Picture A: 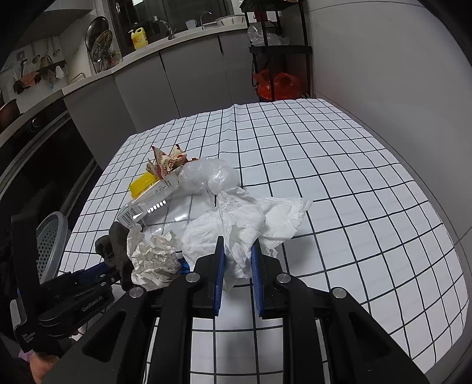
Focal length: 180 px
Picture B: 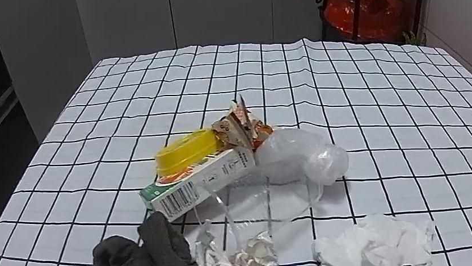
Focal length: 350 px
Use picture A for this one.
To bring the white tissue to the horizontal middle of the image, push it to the right.
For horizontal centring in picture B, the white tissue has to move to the left.
